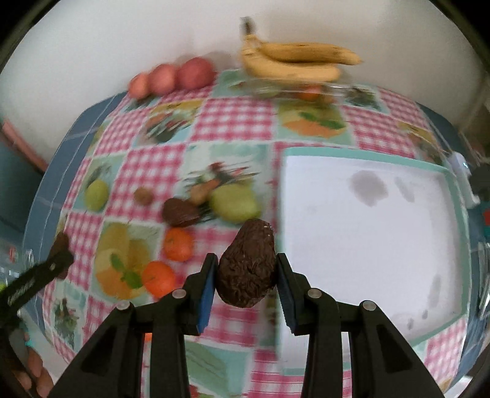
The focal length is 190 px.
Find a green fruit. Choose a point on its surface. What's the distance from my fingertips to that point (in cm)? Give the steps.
Where the fingertips would meet: at (245, 262), depth ≈ 12.9 cm
Green fruit: at (233, 202), depth ≈ 17.2 cm
Forward = object depth - fingertip depth = 17.2 - 12.9 = 4.3 cm
Right of the fingertips ≈ -1.1 cm
Down from the fingertips ≈ -4.4 cm
Distance = √(forward² + right² + down²) = √(4.3² + (-1.1)² + (-4.4)²) = 6.2 cm
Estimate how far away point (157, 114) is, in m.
0.289
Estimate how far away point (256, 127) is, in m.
0.240
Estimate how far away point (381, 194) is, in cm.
18.3
